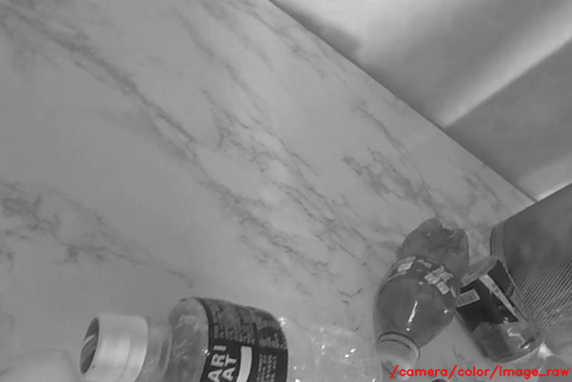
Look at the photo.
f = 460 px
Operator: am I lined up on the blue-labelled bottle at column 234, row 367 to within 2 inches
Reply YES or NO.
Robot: NO.
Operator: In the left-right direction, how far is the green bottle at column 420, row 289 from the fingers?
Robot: Best guess: 3.4 inches to the right.
